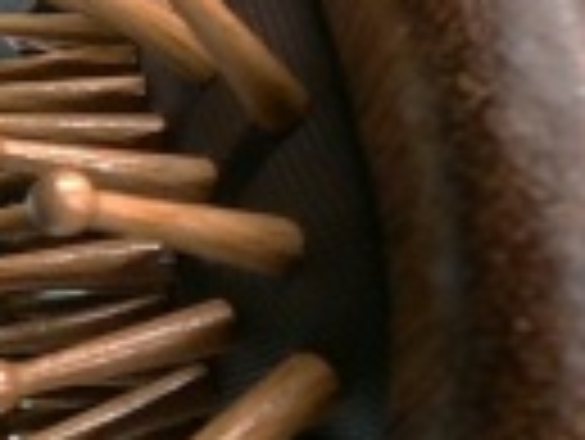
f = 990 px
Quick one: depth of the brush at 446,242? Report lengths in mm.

62 millimetres or so.

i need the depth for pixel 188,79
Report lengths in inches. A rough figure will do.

It's about 3 inches away.

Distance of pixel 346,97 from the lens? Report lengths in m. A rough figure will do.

Around 0.07 metres.

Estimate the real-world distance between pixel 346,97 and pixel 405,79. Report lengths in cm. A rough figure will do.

Around 1 centimetre.

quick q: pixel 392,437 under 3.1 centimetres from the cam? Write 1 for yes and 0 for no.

0

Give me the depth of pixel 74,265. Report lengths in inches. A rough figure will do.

Roughly 3 inches.

